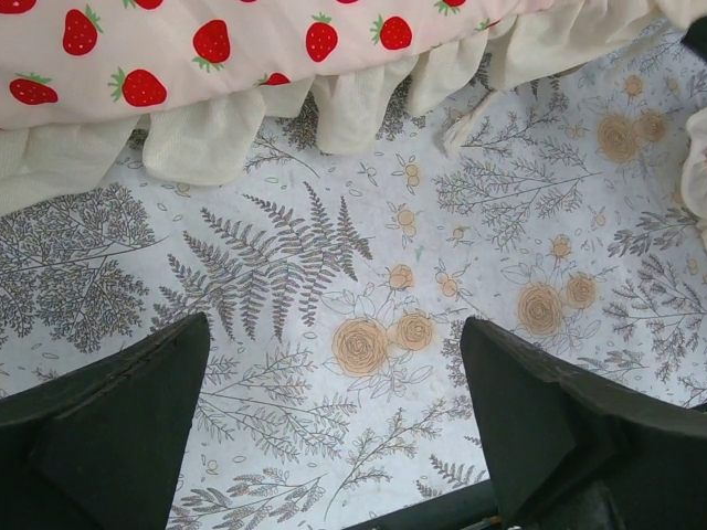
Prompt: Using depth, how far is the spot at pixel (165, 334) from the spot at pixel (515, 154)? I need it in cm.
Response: 33.3

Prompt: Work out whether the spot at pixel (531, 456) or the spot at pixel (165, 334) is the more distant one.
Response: spot at pixel (165, 334)

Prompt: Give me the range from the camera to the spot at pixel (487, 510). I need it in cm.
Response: 33.5

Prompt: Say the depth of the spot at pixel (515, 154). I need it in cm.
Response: 38.2

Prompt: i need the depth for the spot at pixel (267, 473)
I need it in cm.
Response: 29.9

